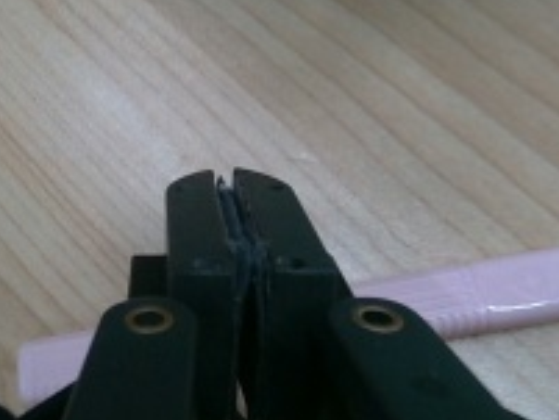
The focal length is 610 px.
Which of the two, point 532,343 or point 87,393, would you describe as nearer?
point 87,393

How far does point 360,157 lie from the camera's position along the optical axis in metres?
0.134

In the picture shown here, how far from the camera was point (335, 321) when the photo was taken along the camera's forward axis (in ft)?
0.236

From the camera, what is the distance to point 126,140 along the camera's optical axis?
0.133 meters

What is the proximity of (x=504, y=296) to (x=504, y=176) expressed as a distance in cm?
2.5

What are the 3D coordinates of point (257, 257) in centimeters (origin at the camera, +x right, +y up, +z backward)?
(-0.3, -0.6, -8.0)

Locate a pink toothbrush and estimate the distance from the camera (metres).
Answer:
(557, 276), 0.126 metres

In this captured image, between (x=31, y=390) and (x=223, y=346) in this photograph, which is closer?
(x=223, y=346)

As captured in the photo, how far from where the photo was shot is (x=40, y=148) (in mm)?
131

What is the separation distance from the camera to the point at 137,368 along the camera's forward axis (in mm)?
60

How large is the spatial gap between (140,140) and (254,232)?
0.059 m

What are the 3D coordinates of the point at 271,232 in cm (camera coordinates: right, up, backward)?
(-0.1, -0.3, -8.3)

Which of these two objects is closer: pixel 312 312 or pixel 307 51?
pixel 312 312

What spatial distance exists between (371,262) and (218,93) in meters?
0.051

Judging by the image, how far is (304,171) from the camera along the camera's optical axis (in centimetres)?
13.2

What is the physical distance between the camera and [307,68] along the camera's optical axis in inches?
5.59

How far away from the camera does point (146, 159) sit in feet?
0.430

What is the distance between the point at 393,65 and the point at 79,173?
7.5cm
